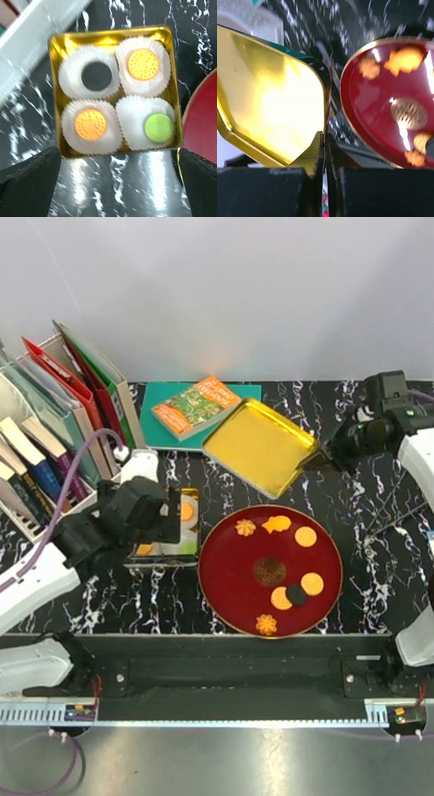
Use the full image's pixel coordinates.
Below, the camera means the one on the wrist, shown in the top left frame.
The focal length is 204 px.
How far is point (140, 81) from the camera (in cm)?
31.5
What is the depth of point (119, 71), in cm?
30.4
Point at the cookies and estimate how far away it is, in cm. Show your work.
Position in the image: (143, 63)
Endpoints: (127, 65), (158, 65)
Span in pixels = 158 - 127 = 31 px
Real span ≈ 4.8 cm
Distance from the camera = focal length × real span / span in pixels = 204 × 4.8 / 31 = 31.6 cm
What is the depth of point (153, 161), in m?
0.324
